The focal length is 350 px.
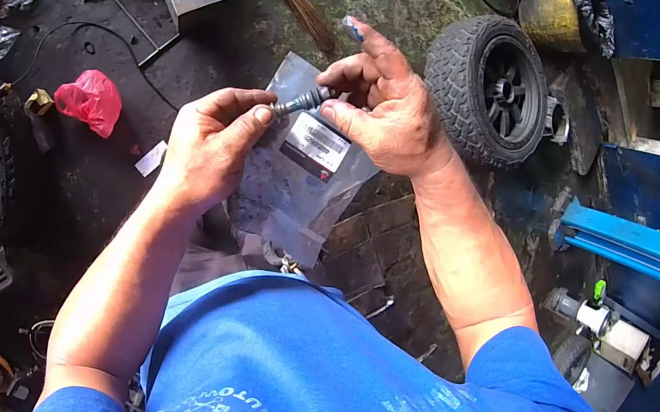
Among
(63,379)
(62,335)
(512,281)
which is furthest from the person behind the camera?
(512,281)

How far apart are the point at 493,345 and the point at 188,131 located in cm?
34.1

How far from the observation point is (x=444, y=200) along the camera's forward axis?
0.314 metres

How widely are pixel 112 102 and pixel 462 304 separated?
3.596 ft

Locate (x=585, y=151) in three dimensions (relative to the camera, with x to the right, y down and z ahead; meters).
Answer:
(2.024, -0.426, 2.178)

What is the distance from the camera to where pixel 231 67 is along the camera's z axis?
1.176 meters

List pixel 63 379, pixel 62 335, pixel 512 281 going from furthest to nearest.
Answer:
pixel 512 281 > pixel 62 335 > pixel 63 379

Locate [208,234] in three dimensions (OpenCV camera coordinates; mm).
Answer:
(-431, 100, 1189)

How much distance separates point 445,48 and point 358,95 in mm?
1328

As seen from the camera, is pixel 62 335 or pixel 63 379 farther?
pixel 62 335

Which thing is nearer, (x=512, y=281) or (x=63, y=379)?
(x=63, y=379)

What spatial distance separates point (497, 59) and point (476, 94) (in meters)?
0.310

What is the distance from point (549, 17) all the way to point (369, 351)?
7.268ft

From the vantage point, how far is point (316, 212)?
378 millimetres

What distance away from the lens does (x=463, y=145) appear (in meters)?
1.482

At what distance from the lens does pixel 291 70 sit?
12.37 inches

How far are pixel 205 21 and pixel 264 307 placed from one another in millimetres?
1123

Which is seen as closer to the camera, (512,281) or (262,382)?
(262,382)

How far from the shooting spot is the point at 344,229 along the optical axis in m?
1.486

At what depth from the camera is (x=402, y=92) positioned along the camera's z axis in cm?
26.3

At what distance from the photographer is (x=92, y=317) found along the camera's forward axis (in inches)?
9.41

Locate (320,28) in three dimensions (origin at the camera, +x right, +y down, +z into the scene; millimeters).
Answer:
(-21, -710, 1270)

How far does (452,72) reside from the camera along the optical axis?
4.378 ft
